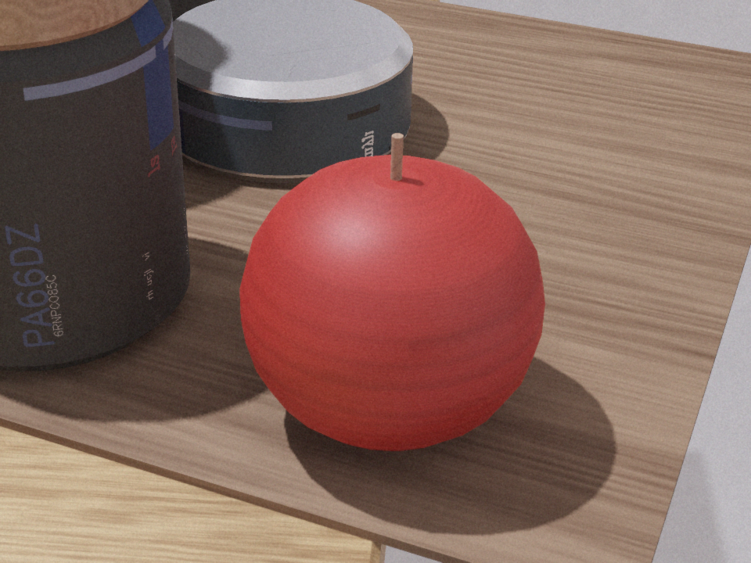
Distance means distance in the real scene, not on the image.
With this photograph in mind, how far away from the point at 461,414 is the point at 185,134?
0.17 meters

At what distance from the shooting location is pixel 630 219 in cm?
38.8

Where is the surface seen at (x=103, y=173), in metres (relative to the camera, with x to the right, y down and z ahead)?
(-0.063, -0.025, 0.292)

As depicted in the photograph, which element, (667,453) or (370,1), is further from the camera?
(370,1)

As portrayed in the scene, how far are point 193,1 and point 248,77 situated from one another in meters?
0.11

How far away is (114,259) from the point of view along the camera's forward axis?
305 mm

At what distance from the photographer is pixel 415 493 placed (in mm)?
284

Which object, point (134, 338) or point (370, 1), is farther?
point (370, 1)

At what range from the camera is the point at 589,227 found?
1.258 feet

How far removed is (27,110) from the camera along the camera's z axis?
0.28 m

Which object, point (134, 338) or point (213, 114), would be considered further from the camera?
point (213, 114)

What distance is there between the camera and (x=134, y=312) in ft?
1.04

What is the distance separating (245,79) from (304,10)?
6.0 cm

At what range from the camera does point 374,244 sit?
26.0cm

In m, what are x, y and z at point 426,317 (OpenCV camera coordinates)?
(0.010, 0.007, 0.257)

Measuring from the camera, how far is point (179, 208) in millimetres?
325

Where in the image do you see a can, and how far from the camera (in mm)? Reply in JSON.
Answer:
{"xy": [289, 85], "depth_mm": 384}

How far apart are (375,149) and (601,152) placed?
0.257 feet
